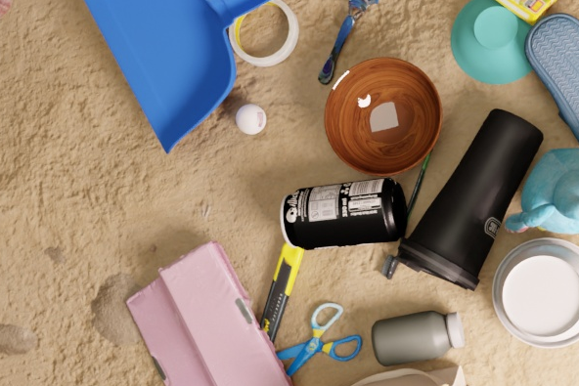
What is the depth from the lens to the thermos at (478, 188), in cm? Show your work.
Opposite edges: (508, 111), (434, 276)
Physical size parallel to the image plane ≈ 21.9 cm
Size in pixels = √((508 - 434)² + (276 - 111)²) = 181 px
Focal length ≈ 900 px
Depth = focal length · physical size / size in pixels = 900 · 21.9 / 181 = 108.9 cm
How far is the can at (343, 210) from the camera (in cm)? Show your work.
Opposite edges: (279, 219), (407, 207)
Physical size parallel to the image plane ≈ 16.1 cm
Size in pixels = √((407 - 279)² + (219 - 207)²) = 129 px
Depth = focal length · physical size / size in pixels = 900 · 16.1 / 129 = 112.3 cm
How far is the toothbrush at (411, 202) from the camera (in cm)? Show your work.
Opposite edges: (431, 154), (384, 276)
Physical size parallel to the image plane ≈ 16.7 cm
Size in pixels = √((431 - 384)² + (276 - 154)²) = 131 px
Depth = focal length · physical size / size in pixels = 900 · 16.7 / 131 = 114.7 cm
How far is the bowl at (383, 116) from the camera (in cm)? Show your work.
Opposite edges: (324, 116), (442, 116)
Physical size parallel to the image plane ≈ 15.0 cm
Size in pixels = 442 - 324 = 118 px
Depth = focal length · physical size / size in pixels = 900 · 15.0 / 118 = 114.4 cm
